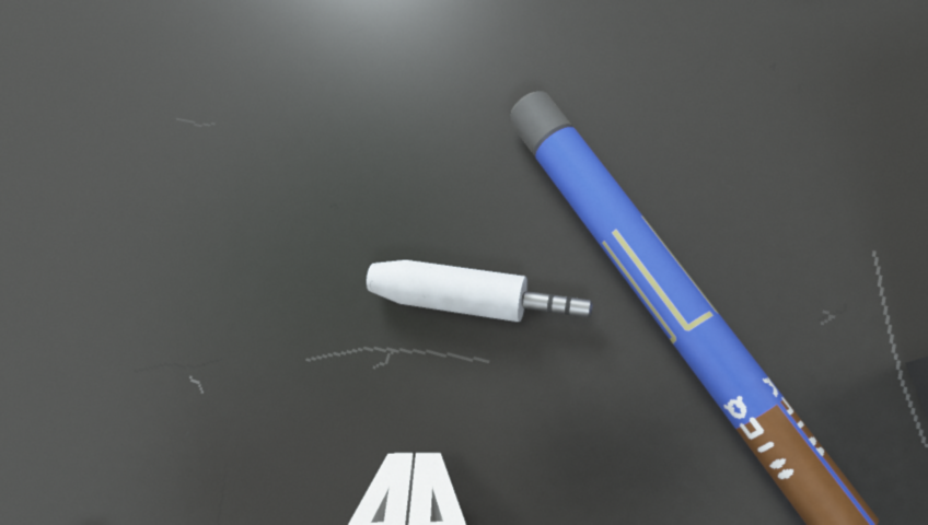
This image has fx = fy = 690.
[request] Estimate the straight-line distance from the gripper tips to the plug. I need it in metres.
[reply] Around 0.036 m to the plug.
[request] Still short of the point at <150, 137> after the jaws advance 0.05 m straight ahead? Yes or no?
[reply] yes
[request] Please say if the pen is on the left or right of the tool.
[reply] Right, as far as I can tell.
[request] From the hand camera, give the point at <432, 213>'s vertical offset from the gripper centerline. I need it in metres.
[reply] A correction of 0.035 m up.
